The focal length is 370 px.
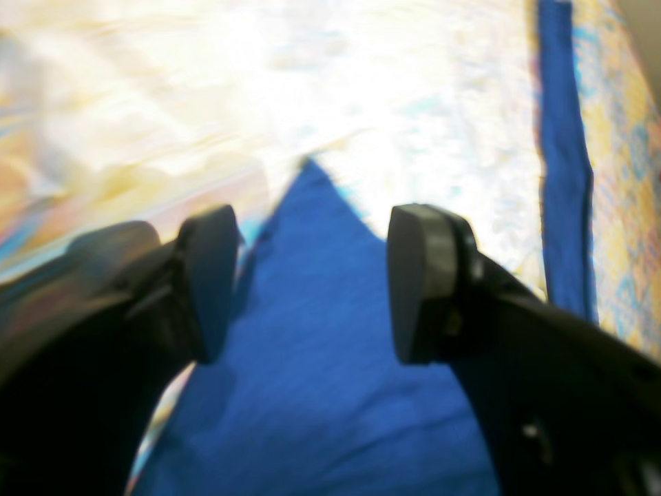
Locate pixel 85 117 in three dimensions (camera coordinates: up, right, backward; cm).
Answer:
(5.4, -10.1, -15.2)

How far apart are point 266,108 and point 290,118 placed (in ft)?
0.052

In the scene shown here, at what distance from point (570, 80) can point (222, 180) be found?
465 mm

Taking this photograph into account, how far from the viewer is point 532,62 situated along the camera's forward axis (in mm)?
399

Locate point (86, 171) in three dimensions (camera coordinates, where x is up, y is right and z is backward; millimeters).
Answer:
(31, -100, -151)

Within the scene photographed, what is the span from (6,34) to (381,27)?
21.5 centimetres

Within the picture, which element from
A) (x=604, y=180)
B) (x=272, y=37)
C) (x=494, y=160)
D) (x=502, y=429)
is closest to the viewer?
(x=502, y=429)

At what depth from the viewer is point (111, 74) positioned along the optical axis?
159 millimetres

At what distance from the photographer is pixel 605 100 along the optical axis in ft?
1.769

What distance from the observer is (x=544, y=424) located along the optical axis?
65 millimetres

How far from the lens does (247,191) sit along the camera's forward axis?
19.4 centimetres

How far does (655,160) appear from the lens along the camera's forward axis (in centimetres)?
68.7

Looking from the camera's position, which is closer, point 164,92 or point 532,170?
point 164,92

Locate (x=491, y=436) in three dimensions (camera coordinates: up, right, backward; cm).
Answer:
(-4.1, 3.5, -8.1)

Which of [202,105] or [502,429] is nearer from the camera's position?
[502,429]

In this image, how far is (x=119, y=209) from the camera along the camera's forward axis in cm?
15.8

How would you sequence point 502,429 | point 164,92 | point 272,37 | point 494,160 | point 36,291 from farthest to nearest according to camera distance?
point 494,160 > point 272,37 > point 164,92 > point 36,291 > point 502,429

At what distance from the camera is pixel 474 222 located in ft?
1.039

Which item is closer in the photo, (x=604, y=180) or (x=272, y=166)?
(x=272, y=166)

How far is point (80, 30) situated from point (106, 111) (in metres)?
0.035

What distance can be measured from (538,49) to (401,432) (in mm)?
417

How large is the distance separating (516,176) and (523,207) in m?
0.031

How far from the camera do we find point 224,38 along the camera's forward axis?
193 millimetres
